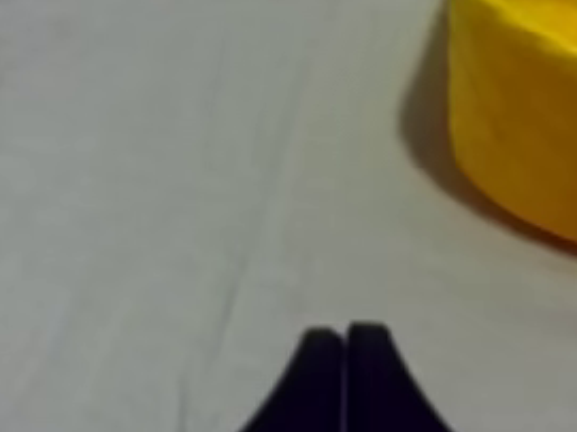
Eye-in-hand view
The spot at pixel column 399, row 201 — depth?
It's about 36.7cm away.

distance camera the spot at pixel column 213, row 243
The camera is 33.4cm from the spot at pixel column 213, row 243.

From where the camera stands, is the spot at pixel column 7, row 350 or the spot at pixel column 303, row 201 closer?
The spot at pixel column 7, row 350.

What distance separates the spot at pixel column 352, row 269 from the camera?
About 33.7cm.

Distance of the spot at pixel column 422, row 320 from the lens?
The spot at pixel column 422, row 320 sits about 32.7cm away.

